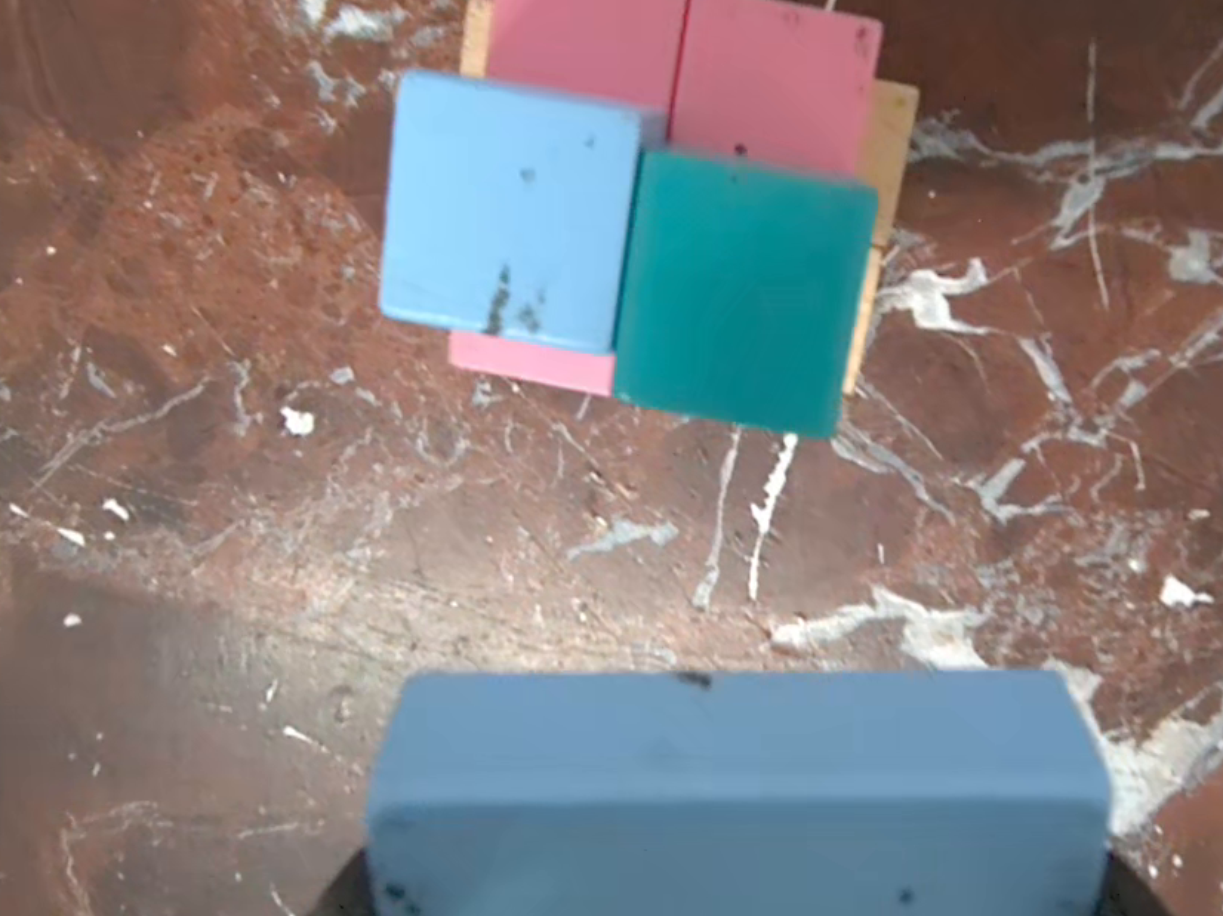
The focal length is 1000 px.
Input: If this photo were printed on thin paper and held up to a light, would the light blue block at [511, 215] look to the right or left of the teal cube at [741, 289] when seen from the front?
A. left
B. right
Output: A
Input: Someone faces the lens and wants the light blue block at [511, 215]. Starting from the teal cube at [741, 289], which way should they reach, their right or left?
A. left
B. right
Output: B
